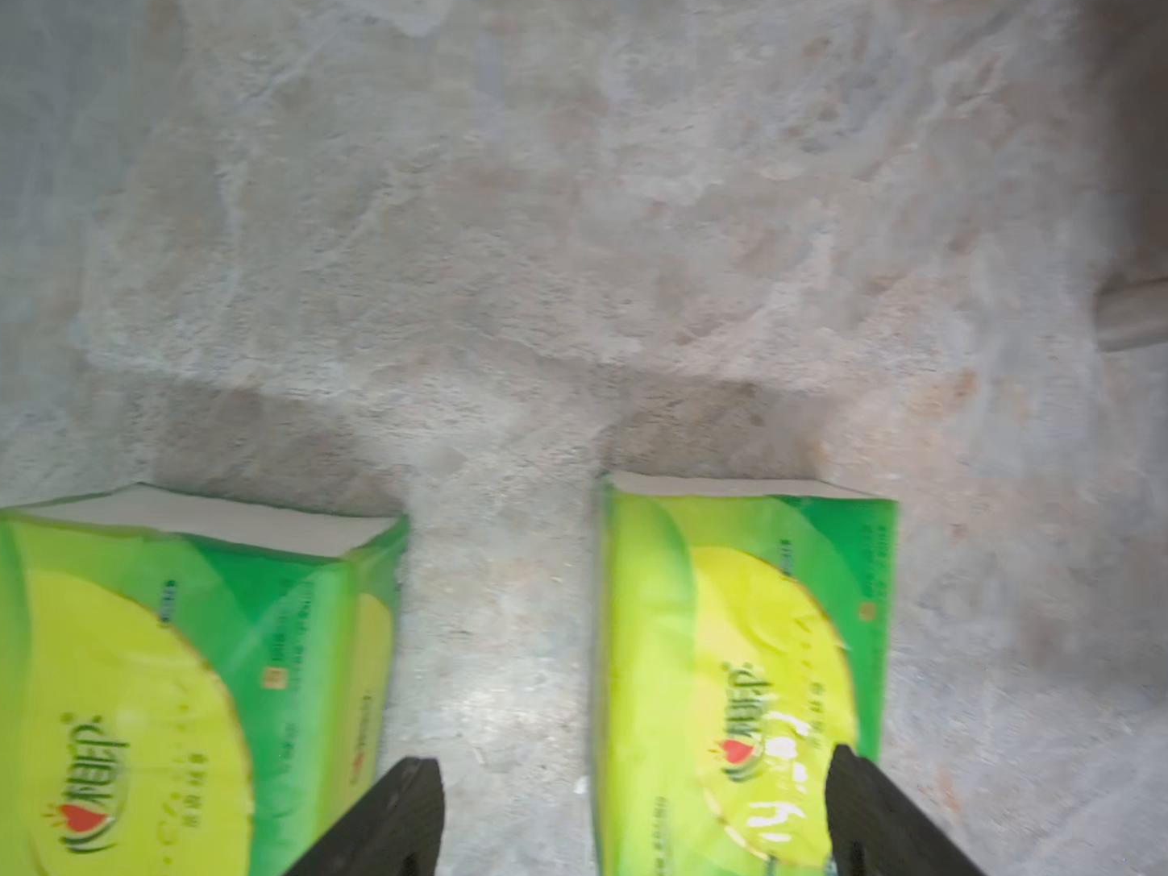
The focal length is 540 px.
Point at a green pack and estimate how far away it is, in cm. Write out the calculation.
Pixel: (748, 571)
Endpoints: (600, 697), (881, 710)
Size in pixels = √((881 - 600)² + (710 - 697)²) = 281 px
Real size ≈ 9.2 cm
Depth = focal length · real size / size in pixels = 540 · 9.2 / 281 = 17.7 cm
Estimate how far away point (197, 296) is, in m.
0.20
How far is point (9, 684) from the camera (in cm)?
14.0
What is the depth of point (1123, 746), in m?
0.27
